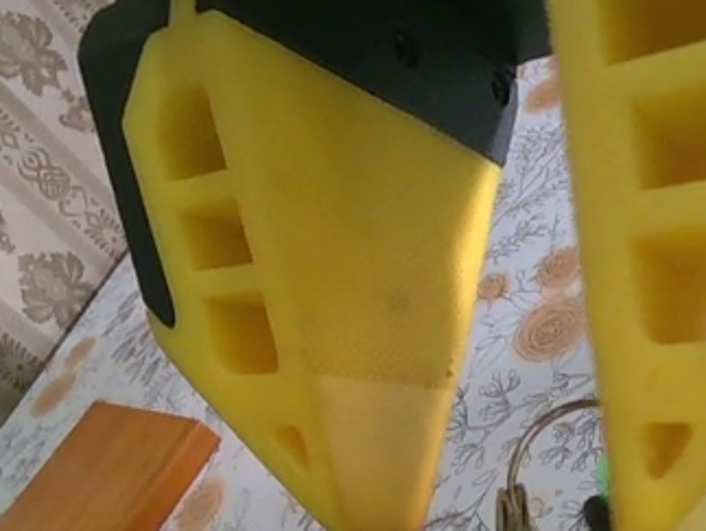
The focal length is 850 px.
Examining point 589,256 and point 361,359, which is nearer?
point 589,256

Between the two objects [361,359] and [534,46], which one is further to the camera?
[534,46]

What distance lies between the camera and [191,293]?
4.20 inches

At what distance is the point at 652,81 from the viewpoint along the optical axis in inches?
2.67

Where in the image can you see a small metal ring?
(510, 503)

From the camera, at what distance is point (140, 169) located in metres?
0.11

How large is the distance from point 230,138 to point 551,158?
1.366ft

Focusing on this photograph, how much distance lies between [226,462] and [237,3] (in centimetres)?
39.0

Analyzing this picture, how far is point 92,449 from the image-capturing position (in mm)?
517

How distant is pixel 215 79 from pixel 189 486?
0.40 m

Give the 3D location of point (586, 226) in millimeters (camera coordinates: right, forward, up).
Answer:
(20, 73, 4)

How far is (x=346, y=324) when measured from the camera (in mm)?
105

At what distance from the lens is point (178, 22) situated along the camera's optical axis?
0.10 m

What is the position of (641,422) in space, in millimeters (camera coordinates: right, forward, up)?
(26, 73, -14)

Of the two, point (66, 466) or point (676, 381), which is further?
point (66, 466)

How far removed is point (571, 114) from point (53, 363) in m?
0.67

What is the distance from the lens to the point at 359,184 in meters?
0.11

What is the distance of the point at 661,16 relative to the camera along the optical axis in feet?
0.24
